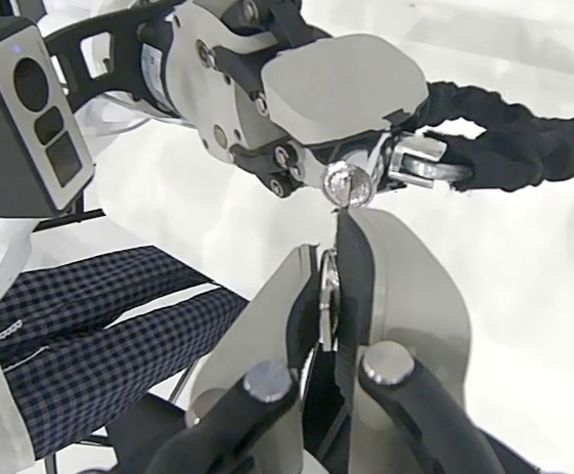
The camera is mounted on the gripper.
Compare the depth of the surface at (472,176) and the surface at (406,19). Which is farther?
The surface at (406,19), I'd say.
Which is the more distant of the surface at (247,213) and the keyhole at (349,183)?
The surface at (247,213) is deeper.
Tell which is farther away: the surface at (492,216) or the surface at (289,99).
The surface at (492,216) lies farther out.
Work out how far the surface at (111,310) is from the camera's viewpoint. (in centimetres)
Estimated at 108.3 centimetres.
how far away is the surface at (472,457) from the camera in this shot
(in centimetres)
6.6 centimetres from the camera.
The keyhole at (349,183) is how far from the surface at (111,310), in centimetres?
It's about 102.1 centimetres.
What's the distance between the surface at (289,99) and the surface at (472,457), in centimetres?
12.4 centimetres
